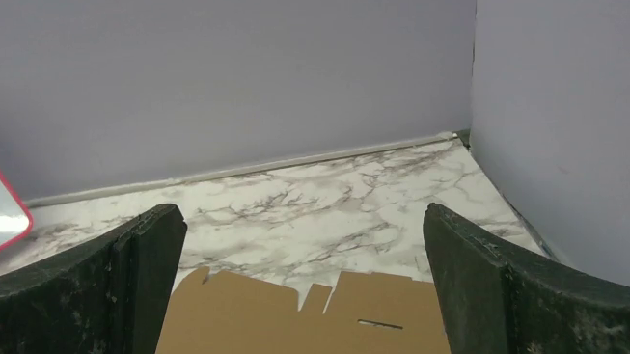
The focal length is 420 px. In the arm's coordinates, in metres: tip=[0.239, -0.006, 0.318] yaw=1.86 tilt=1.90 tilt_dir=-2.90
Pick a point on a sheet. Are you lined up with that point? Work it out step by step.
Sheet: at (300, 337)
Where the gripper would land if it went straight down: below the image
Error right in the image: about -0.056 m
Error up in the image: about 0.173 m
Image right, in the arm's axes = (cos(yaw), sin(yaw)) = (cos(1.86), sin(1.86)) = (-0.285, 0.958)
Image up, in the arm's axes = (-sin(yaw), cos(yaw)) = (-0.958, -0.285)
Move = error right * image right + error up * image up = -0.056 * (-0.285, 0.958) + 0.173 * (-0.958, -0.285) = (-0.150, -0.103) m
New position = tip + move = (0.239, -0.006) + (-0.150, -0.103) = (0.089, -0.109) m
Distance to move = sqrt((-0.150)^2 + (-0.103)^2) = 0.182 m
Lined up (within 0.02 m)? 0.182 >= 0.02, so no
